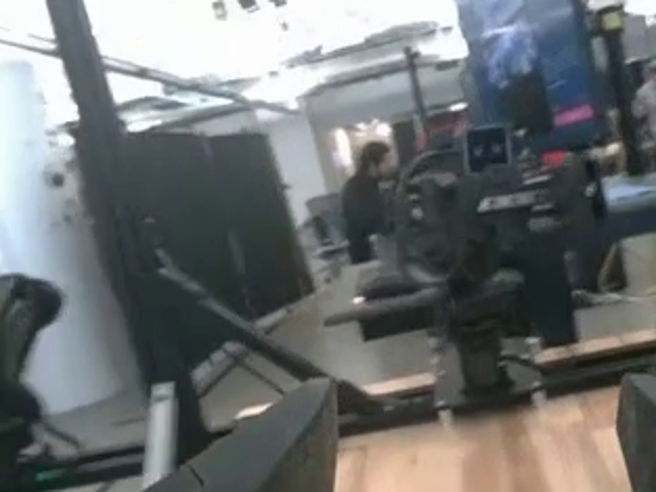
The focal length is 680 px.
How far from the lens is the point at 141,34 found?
16.440ft

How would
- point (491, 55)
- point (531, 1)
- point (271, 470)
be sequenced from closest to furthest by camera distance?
point (271, 470), point (531, 1), point (491, 55)

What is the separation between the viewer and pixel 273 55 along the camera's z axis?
5078 millimetres

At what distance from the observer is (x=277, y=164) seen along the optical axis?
5.360 m

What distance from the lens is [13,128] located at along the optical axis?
4.385 metres

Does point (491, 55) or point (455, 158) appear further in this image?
point (491, 55)

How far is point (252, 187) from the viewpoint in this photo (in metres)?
5.254

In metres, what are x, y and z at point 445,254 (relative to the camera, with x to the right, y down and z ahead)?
(0.106, 0.008, 0.598)

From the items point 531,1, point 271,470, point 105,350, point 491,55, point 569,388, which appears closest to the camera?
point 271,470

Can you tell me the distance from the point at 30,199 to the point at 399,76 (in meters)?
2.581

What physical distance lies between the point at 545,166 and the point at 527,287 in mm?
583

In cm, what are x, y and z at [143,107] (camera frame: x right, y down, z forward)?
(-128.1, -97.4, 509.2)

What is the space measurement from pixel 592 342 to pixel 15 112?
4265 mm

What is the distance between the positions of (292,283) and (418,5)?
2268mm

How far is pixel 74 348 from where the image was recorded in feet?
14.460

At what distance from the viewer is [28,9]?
4.113 m

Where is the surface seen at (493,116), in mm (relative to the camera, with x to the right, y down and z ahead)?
(360, -279, 1448)

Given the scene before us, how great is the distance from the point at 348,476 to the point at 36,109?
434.9 cm

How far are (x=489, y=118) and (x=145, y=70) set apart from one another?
4.030 meters

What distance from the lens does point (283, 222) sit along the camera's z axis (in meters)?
5.409

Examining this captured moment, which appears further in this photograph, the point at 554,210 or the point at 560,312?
the point at 560,312

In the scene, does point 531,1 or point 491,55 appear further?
point 491,55

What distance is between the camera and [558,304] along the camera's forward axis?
1.146 meters
